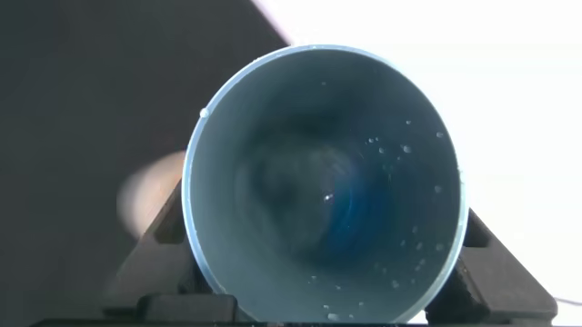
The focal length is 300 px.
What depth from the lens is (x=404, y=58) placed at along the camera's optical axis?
0.435m

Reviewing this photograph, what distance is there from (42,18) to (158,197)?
0.573 feet

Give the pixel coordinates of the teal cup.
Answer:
(323,182)

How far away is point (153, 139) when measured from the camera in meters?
0.290

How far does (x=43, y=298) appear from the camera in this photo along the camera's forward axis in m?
0.229

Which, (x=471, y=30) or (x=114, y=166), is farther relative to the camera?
(x=471, y=30)

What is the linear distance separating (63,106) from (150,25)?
4.50 inches

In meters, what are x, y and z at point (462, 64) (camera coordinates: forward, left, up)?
(0.434, -0.257, 0.151)

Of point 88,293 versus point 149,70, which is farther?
point 149,70

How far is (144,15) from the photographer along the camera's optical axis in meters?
0.288

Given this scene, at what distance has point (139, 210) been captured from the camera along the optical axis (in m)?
0.277

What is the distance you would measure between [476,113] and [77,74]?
491 millimetres

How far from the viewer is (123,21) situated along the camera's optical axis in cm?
27.6

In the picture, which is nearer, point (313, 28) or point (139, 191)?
point (139, 191)

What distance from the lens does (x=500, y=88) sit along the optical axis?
431 mm

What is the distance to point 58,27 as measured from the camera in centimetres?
24.3

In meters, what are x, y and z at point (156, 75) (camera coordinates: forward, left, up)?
(0.294, 0.132, 0.091)

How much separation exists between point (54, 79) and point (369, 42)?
0.389 m
